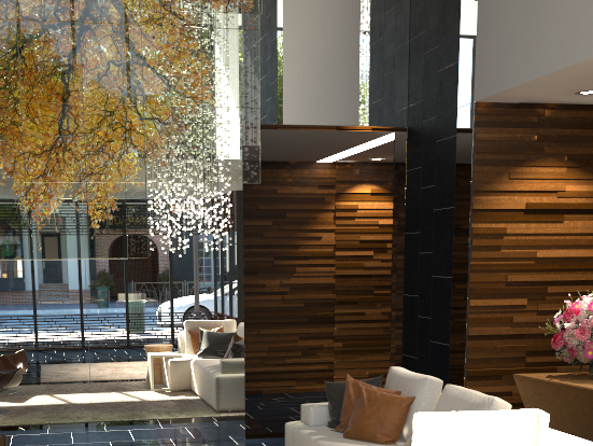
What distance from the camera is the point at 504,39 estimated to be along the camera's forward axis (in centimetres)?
718

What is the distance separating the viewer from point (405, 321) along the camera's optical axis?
8.79 metres

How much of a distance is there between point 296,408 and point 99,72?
178 inches

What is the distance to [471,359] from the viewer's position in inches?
296

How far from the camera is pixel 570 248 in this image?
7.77 metres

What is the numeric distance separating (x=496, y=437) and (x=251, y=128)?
3.74m

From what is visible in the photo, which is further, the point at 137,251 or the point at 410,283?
the point at 410,283

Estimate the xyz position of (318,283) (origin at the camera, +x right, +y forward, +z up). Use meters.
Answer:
(0.27, 11.68, -0.75)

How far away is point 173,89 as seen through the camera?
7448 millimetres

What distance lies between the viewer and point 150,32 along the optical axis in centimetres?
742

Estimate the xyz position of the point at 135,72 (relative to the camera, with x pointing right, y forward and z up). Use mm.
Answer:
(-1219, 7375, 1094)

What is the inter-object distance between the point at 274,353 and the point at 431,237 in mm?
3793

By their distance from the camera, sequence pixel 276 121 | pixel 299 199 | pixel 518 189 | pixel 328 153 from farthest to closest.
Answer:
pixel 299 199 > pixel 328 153 > pixel 276 121 > pixel 518 189

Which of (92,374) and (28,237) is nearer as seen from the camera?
(28,237)

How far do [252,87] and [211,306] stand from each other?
6.39ft

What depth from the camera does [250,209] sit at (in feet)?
37.8

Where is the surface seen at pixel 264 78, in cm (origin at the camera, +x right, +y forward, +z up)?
(-29, 859, 121)

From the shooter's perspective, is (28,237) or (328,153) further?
(328,153)

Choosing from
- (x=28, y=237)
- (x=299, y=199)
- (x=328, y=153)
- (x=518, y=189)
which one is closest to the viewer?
(x=28, y=237)

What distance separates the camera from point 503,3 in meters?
7.23

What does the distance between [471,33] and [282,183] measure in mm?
4275

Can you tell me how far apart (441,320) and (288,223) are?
3947 mm

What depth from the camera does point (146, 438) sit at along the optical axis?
817 centimetres
